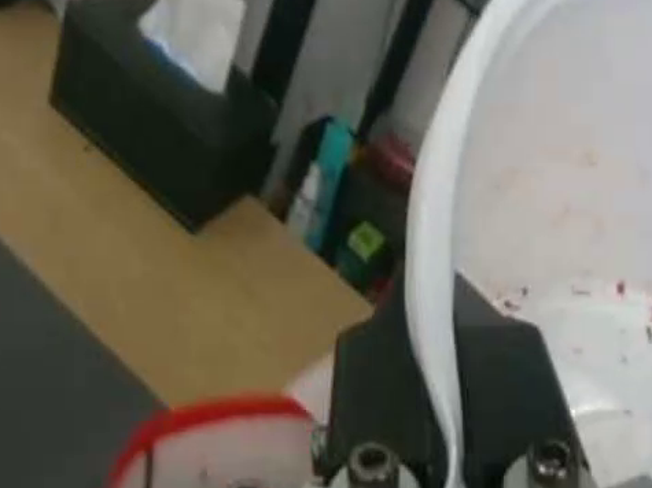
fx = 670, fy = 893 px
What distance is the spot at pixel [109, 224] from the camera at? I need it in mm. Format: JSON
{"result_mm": 678}
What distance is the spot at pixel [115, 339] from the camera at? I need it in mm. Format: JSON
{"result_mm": 592}
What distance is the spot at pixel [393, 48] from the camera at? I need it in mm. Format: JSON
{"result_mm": 1384}
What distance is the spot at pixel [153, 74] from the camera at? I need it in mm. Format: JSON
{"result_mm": 709}
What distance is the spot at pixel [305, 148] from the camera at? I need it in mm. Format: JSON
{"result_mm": 1266}
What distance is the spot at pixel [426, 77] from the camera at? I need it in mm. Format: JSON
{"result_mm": 1667}
